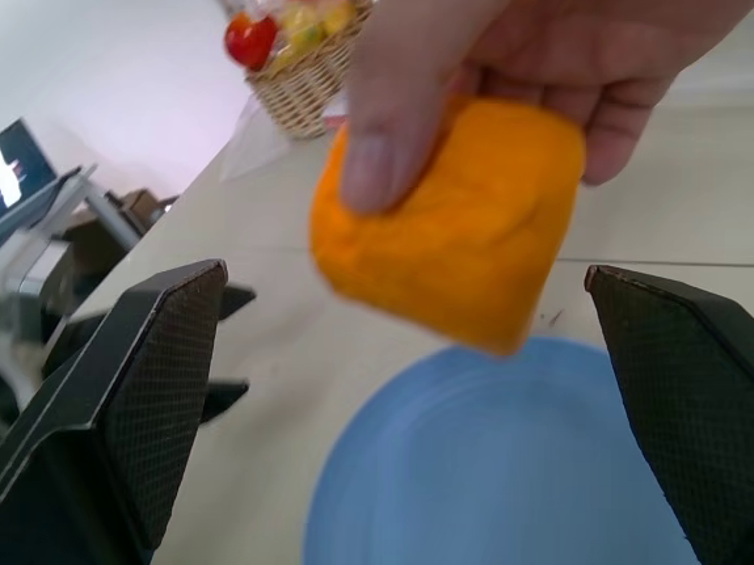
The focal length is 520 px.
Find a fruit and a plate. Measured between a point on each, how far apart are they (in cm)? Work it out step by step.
Fruit: at (446, 237), depth ≈ 11.1 cm
Plate: at (505, 473), depth ≈ 24.3 cm
Gap in the image plane ≈ 12.3 cm
Depth gap = 24.3 - 11.1 = 13.2 cm
Straight-line distance = √(gap in the image plane² + depth gap²) = √(12.3² + 13.2²) = 18.0 cm
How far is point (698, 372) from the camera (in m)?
0.071
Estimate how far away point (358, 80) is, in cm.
10.6
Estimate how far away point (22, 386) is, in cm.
25.1
